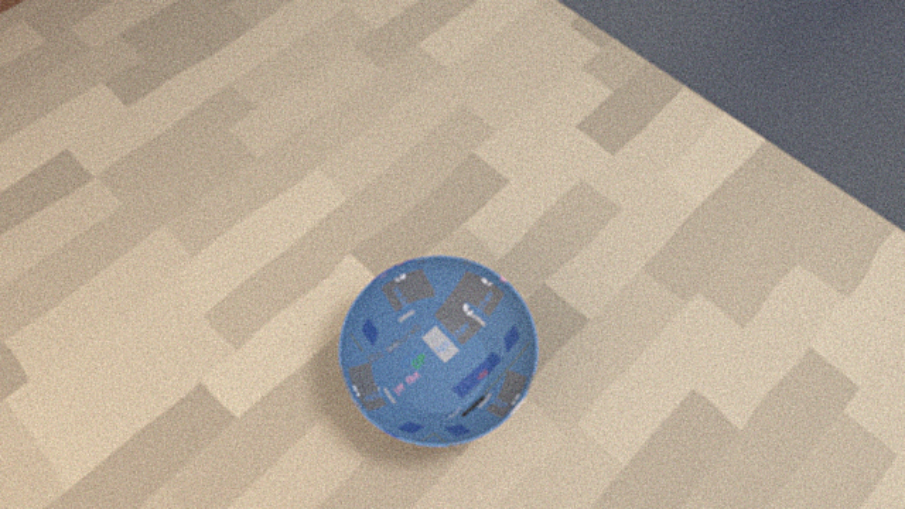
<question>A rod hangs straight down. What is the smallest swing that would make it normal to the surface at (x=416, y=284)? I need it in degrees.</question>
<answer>56</answer>
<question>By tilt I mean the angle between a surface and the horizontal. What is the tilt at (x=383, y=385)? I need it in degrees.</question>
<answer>45</answer>
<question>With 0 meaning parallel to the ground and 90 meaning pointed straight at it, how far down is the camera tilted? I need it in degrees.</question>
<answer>63</answer>
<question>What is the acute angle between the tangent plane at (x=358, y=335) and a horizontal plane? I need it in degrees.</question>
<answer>59</answer>
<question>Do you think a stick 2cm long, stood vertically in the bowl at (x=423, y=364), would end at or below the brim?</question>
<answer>Yes.</answer>
